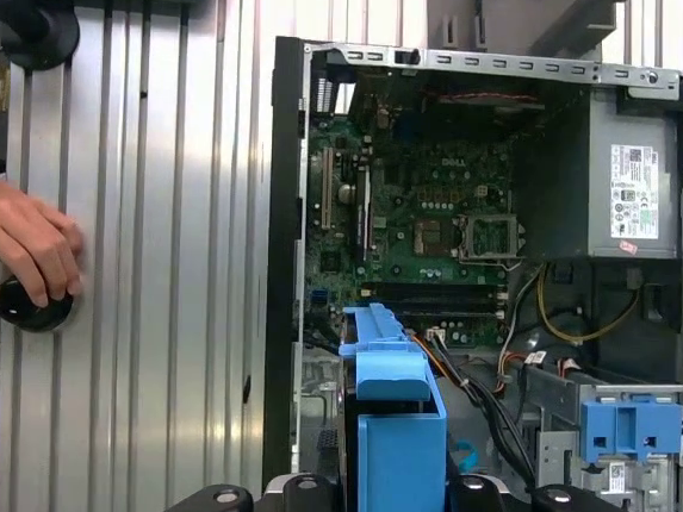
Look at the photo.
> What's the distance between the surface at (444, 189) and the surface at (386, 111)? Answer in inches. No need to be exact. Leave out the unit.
4
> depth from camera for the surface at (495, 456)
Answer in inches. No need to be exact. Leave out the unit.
21
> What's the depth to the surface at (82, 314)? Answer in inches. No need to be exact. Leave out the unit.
20
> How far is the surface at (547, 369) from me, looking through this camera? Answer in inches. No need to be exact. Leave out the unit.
17
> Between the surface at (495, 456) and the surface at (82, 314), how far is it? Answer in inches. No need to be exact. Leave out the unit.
19
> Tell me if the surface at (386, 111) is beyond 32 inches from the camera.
no
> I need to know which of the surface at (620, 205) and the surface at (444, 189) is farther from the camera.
surface at (444, 189)
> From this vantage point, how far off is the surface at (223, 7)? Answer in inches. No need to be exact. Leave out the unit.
21
